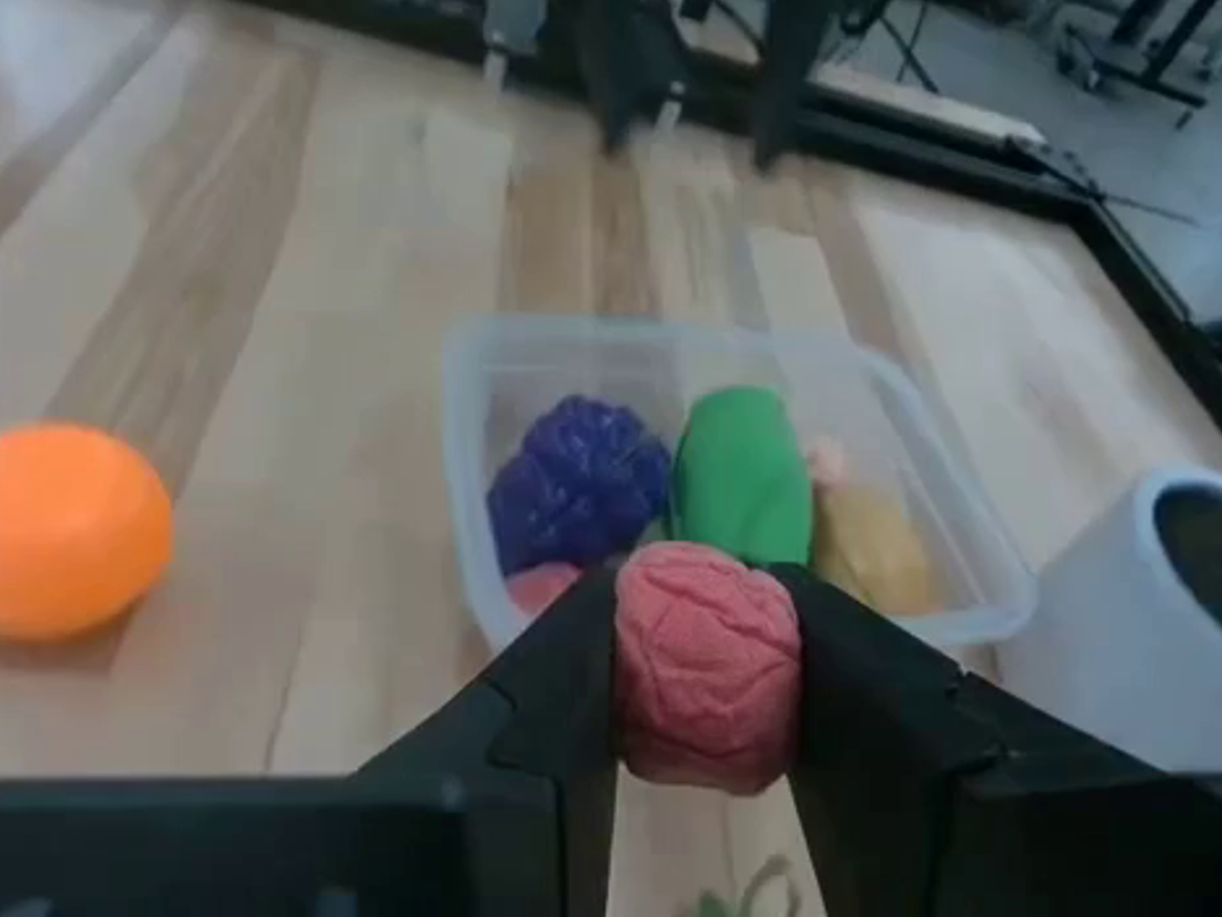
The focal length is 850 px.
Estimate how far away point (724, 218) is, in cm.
46.6
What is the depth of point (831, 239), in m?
0.486
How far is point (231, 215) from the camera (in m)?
0.346
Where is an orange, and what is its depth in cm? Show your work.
Location: (43, 536)
Opposite edges: (43, 424), (43, 638)
Apparent size = 638 - 424 = 214 px
Real size ≈ 5.1 cm
Depth = focal length * real size / apparent size = 850 * 5.1 / 214 = 20.3 cm
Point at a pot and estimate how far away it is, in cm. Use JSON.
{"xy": [1121, 659], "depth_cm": 25.3}
